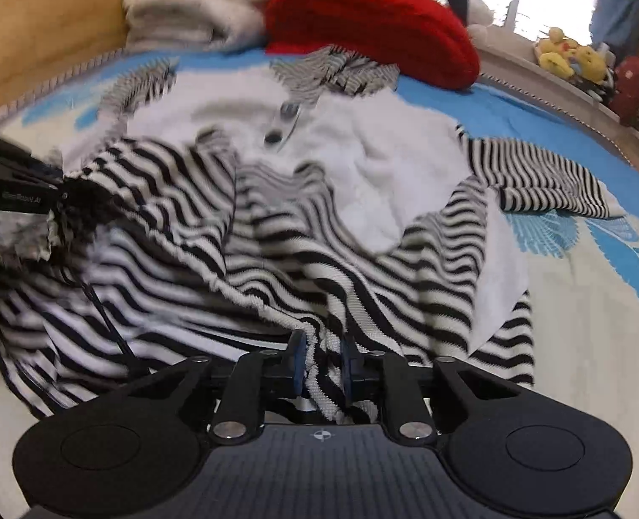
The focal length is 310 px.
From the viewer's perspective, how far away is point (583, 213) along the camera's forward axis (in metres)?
0.34

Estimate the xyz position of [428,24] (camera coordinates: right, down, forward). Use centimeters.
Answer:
(27.6, -60.9, 61.3)

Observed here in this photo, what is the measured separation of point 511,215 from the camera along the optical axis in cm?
30.8

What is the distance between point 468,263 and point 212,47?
909mm

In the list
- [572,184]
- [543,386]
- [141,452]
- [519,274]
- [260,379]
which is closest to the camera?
[141,452]

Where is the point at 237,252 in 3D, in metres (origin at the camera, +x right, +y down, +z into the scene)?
(-0.055, -0.005, 0.206)

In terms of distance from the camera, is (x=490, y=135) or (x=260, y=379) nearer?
(x=260, y=379)

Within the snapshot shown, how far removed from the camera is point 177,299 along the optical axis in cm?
15.9

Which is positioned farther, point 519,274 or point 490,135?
point 490,135

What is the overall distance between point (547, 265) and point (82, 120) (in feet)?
2.22

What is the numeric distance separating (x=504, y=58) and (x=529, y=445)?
58.45 inches

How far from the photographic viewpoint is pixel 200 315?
155 millimetres

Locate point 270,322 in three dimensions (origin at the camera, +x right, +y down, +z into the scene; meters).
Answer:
(-0.024, 0.031, 0.154)

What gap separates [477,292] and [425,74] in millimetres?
786

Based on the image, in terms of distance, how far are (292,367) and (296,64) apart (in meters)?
0.61

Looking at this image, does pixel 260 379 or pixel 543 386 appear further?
pixel 543 386

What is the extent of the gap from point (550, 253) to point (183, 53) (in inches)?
37.23

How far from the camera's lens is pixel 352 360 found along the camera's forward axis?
0.10 m

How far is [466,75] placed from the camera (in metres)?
0.70

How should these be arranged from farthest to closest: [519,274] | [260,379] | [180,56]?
[180,56] → [519,274] → [260,379]

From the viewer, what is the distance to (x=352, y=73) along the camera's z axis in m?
0.55

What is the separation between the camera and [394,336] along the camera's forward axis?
0.17m

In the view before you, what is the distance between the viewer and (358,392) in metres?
0.09
